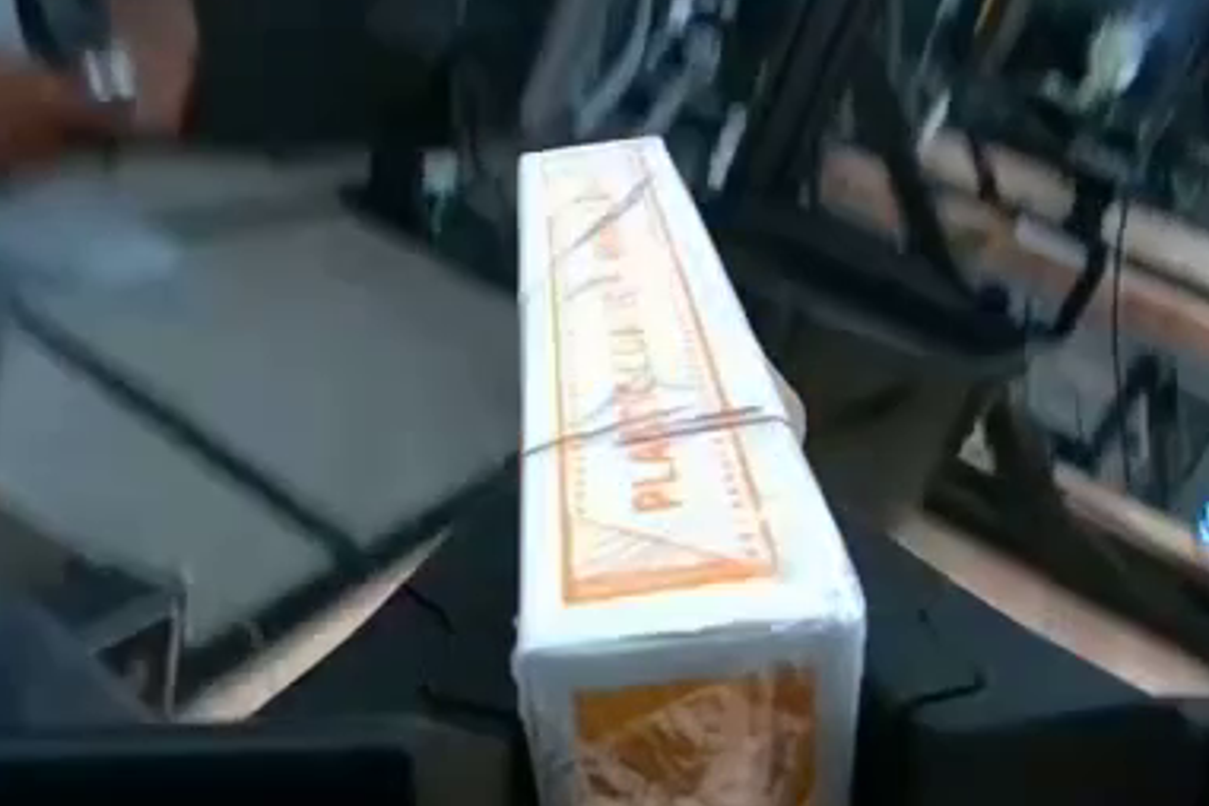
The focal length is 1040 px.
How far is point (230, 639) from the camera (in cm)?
34.0
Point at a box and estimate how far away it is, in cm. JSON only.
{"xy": [690, 601], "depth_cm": 6.2}
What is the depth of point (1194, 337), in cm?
141.7
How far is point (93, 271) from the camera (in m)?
0.699
